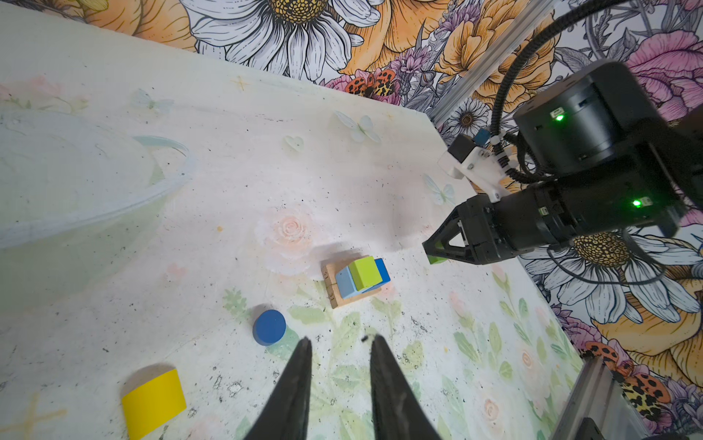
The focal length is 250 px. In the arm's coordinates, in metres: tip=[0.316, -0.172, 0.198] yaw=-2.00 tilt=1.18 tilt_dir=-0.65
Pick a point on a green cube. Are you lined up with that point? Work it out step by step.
Green cube: at (364, 271)
Going straight down, the gripper lands at: (243, 391)
Offset right in the picture ≈ 0.098 m
Offset up in the picture ≈ 0.105 m
Picture right, in the arm's axes = (cos(yaw), sin(yaw)) = (cos(-2.00), sin(-2.00)) = (-0.416, -0.909)
Picture up, in the arm's axes = (-sin(yaw), cos(yaw)) = (0.909, -0.416)
Move = offset right × picture right + offset up × picture up = 0.098 × (-0.416, -0.909) + 0.105 × (0.909, -0.416) = (0.055, -0.133) m
Goal = tip + move = (0.316, -0.172) + (0.055, -0.133) = (0.371, -0.305) m
Distance to move = √(0.055² + (-0.133)²) = 0.144 m
Lined up (within 0.02 m)? 0.144 ≥ 0.02, so no
